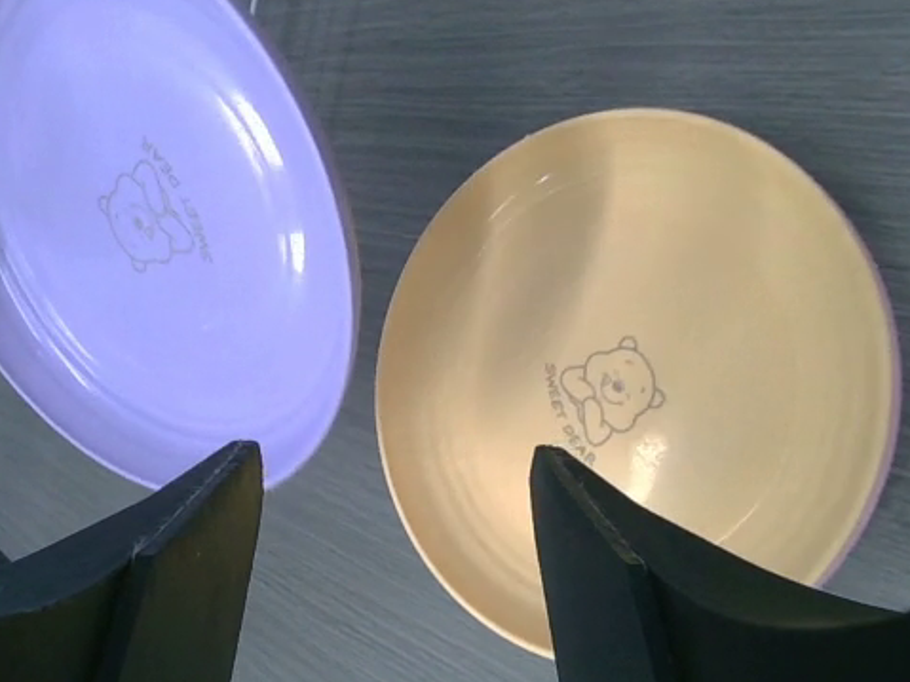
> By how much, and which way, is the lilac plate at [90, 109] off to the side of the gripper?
Should be 4.0 in left.
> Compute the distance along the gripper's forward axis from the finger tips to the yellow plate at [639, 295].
Still 4.9 in.
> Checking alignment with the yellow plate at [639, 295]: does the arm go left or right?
Right, judging by the image.
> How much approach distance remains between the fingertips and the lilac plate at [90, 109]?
The lilac plate at [90, 109]: 5.4 in.
